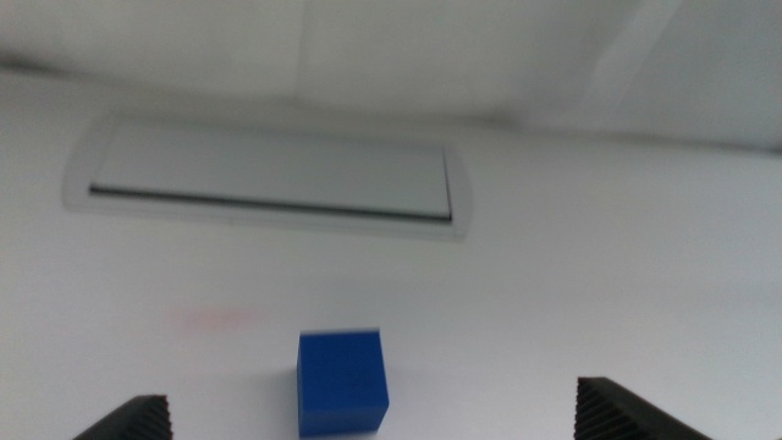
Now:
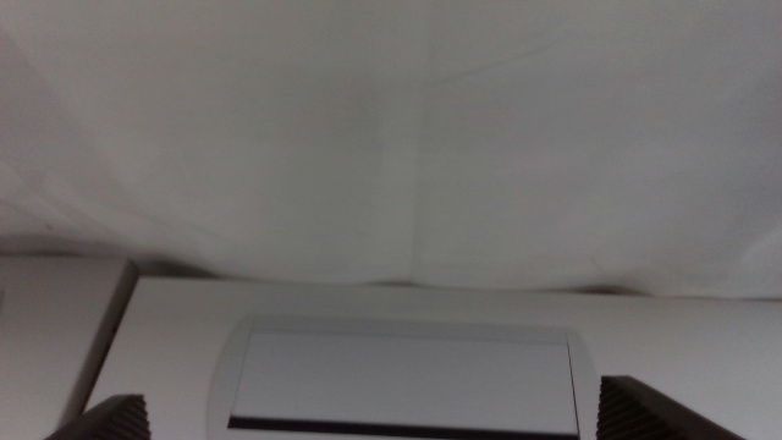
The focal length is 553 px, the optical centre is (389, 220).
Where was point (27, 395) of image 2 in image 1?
out of view
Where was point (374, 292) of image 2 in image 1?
[259, 100]
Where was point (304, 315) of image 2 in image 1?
[182, 111]
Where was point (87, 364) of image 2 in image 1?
out of view
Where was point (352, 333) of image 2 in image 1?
[233, 128]
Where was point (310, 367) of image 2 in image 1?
[186, 151]
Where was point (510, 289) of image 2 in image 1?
[394, 104]
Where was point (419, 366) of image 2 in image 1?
[302, 158]
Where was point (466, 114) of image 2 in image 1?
out of view
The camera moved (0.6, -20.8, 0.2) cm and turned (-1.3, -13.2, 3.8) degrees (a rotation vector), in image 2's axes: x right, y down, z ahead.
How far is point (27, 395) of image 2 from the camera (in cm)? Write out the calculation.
Match in image 1: out of view, so can't triangulate
Depth ≈ 51.1 cm
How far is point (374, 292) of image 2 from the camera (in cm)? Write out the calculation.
Match in image 1: (259, 100)
Lens distortion: small
Corrected for the turn = (259, 100) rotated by (1.3, 13.2, -3.8) degrees = (380, 95)
Disparity in y = 95 - 292 = -197 px
Pixels from centre = 95 - 220 = -125 px
Depth = (focal length × move down - pixels from centre × move ahead) / disparity = (553 × (-20.8) - (-125) × 0.2) / (-197) = (-11502.4 - (-25)) / (-197) = -11477.4 / (-197) = 58.3 cm
